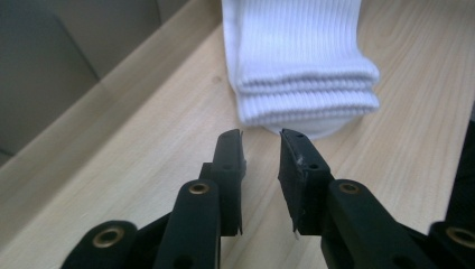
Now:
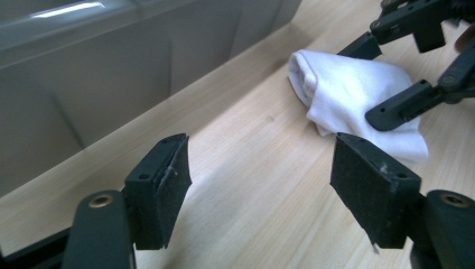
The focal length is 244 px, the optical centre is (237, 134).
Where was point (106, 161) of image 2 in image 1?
[43, 163]
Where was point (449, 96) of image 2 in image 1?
moved
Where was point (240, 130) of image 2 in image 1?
[183, 100]
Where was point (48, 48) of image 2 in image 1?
out of view
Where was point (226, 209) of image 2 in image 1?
[174, 186]
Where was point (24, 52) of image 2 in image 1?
out of view
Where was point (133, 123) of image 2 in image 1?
[66, 117]
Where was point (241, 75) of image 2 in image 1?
[181, 36]
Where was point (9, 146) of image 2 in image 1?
out of view
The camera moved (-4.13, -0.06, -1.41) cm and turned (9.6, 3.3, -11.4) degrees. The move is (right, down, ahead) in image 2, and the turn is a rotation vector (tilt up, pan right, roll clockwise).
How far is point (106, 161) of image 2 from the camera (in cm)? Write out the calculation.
In image 1: (43, 163)
Lens distortion: small
With the camera's turn undone = (43, 163) rotated by (-9.6, -3.3, 11.4) degrees = (8, 164)
Disparity in x = 8 - 106 = -98 px
Pixels from centre = 8 - 237 = -229 px
Depth = (focal length * move right - pixels from centre * move ahead) / disparity = (244 * (-4.13) - (-229) * (-1.41)) / (-98) = (-1007.72 - 322.89) / (-98) = -1330.61 / (-98) = 13.6 cm
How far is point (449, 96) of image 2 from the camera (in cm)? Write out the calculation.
In image 1: it moved, so can't triangulate
Depth by eye ≈ 14.2 cm
